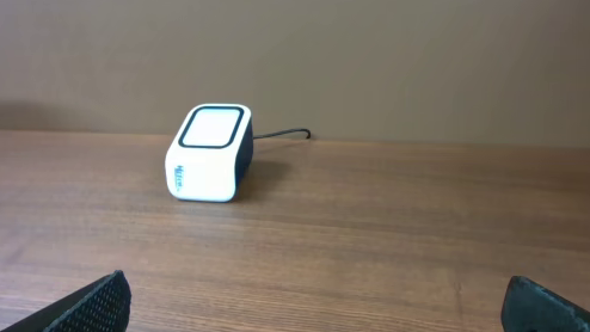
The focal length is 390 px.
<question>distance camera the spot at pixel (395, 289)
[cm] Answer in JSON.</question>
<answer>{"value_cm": 34.4}</answer>
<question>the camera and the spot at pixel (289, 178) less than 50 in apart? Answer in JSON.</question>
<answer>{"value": true}</answer>
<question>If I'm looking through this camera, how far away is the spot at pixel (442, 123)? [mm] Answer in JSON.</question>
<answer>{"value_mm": 590}</answer>
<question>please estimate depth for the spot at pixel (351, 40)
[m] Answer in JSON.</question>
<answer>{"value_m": 0.558}</answer>
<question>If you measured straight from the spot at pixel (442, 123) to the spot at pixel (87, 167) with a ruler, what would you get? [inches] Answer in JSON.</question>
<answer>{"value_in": 21.4}</answer>
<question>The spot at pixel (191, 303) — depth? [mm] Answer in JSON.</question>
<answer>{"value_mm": 346}</answer>
